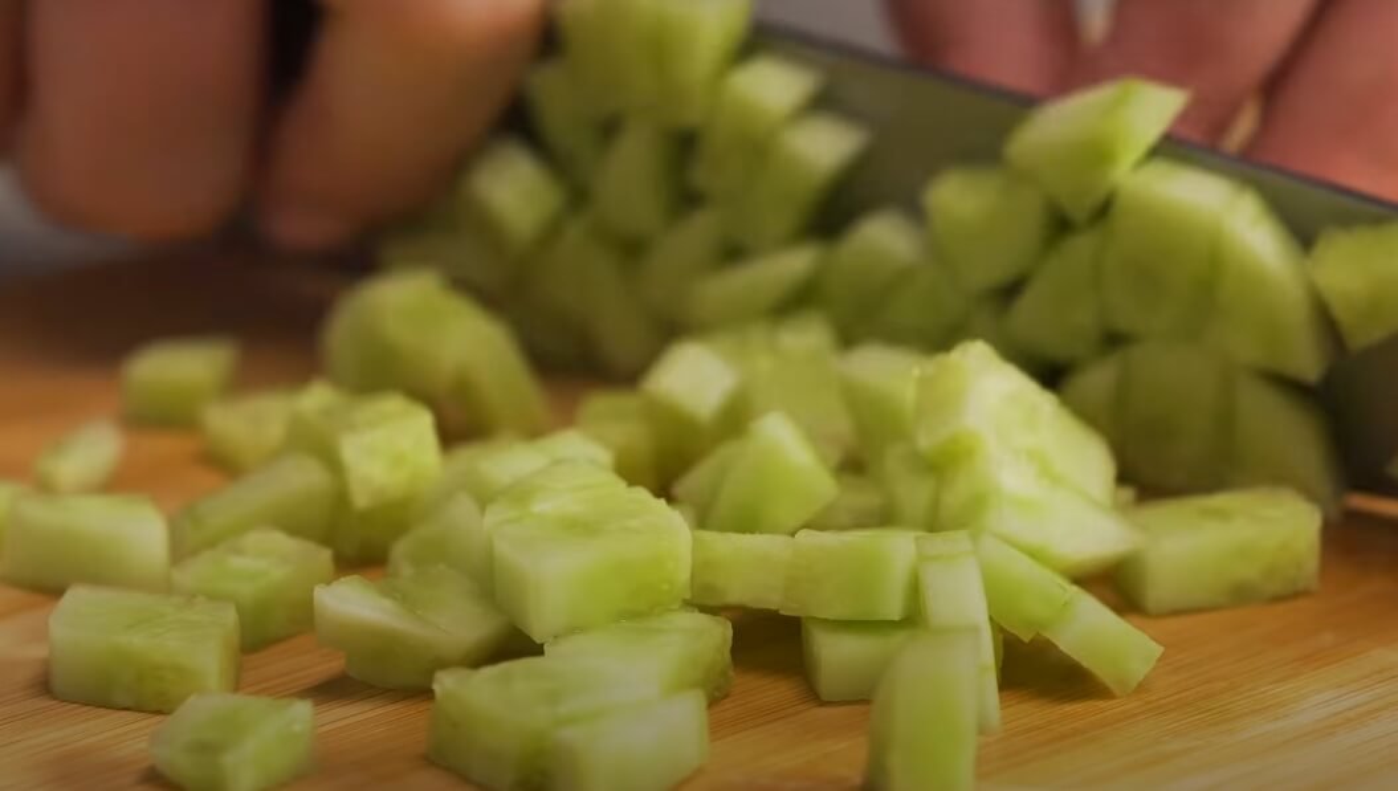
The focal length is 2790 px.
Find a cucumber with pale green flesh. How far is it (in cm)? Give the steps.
Pixel: (1222, 551)
Opposite edges: (1117, 567), (1320, 534)
Apparent size = sqrt((1320 - 1117)^2 + (567 - 534)^2) = 206 px
Real size ≈ 1.5 cm
Depth = focal length * real size / apparent size = 2790 * 1.5 / 206 = 20.3 cm
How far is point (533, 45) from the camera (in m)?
0.26
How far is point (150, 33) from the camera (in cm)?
24.9
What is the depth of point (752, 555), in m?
0.19
